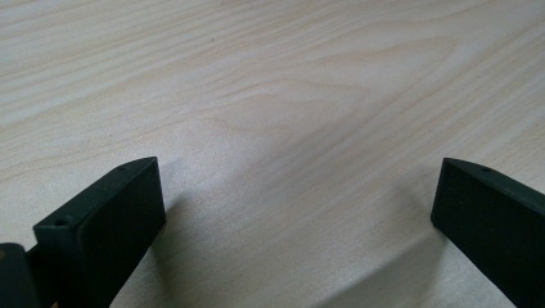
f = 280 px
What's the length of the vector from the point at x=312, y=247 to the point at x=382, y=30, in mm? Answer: roughly 164 mm
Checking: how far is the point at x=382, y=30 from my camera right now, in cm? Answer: roughly 20.3 cm
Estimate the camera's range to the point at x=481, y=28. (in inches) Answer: roughly 8.1 in
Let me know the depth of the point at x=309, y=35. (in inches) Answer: roughly 7.9 in
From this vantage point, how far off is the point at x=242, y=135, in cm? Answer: roughly 16.3 cm
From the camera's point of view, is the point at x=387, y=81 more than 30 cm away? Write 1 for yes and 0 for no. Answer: 0
